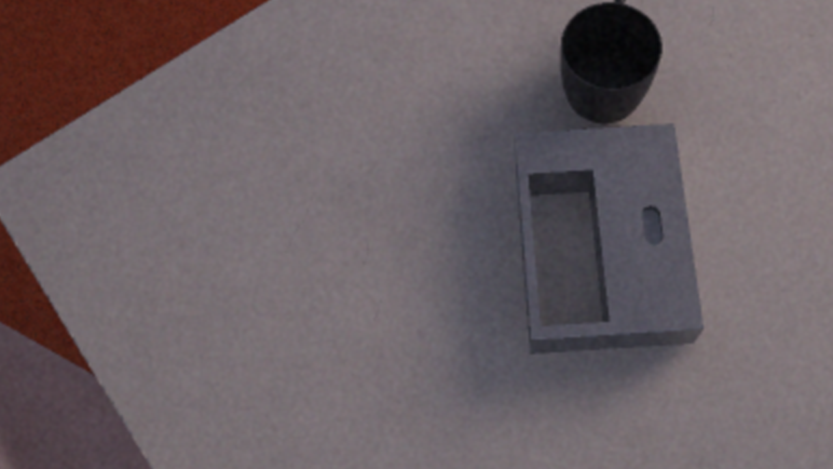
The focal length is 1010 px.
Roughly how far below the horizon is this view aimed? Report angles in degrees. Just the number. 69
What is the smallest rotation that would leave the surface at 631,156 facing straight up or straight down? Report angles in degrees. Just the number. 0
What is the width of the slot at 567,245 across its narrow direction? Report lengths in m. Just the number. 0.054
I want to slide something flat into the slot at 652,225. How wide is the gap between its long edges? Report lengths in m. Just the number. 0.015
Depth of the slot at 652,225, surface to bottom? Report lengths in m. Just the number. 0.008
